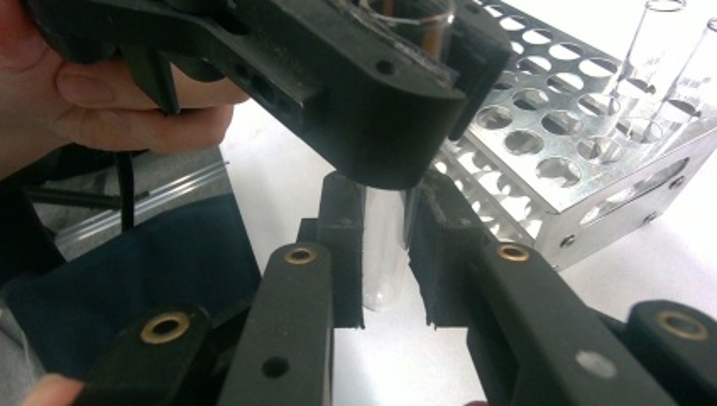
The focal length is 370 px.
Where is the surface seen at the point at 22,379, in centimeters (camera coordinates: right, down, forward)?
(-22.0, 11.6, 24.1)

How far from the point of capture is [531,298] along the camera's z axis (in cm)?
6.1

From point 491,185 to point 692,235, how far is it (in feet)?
0.415

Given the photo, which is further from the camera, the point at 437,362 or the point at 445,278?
the point at 437,362

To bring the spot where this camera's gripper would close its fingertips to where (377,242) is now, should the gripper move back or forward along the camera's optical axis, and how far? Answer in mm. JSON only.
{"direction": "back", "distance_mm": 21}

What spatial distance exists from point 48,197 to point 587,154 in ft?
4.714

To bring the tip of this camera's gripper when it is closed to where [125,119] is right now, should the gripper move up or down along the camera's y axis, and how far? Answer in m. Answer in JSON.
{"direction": "up", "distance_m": 0.038}

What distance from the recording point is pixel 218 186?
4.152 feet

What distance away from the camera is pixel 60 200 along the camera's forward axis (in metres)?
1.149

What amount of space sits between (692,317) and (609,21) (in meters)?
0.404

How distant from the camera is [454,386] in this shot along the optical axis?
184 mm

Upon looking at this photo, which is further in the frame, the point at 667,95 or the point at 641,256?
the point at 641,256

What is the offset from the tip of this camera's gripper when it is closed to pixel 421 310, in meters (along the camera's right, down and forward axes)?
(0.028, 0.055, 0.099)

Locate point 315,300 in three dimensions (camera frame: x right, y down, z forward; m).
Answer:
(-0.007, 0.016, 0.061)

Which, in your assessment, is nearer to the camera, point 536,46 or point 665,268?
point 665,268

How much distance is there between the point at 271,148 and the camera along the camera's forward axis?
324mm

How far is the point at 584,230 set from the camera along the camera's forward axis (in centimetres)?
18.1

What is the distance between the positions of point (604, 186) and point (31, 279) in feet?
1.351

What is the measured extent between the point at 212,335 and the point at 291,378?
0.021 metres

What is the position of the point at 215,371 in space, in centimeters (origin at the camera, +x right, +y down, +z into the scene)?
(-2.3, 2.8, 6.0)

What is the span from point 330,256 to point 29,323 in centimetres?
32.0

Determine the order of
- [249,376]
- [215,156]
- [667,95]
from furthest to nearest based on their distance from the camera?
1. [215,156]
2. [667,95]
3. [249,376]

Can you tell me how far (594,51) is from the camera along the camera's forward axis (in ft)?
0.697

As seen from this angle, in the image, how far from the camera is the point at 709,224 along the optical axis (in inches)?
8.39

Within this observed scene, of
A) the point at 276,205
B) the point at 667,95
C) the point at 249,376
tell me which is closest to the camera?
the point at 249,376

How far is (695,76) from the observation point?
0.161m

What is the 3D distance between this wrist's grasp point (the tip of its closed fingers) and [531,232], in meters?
0.099
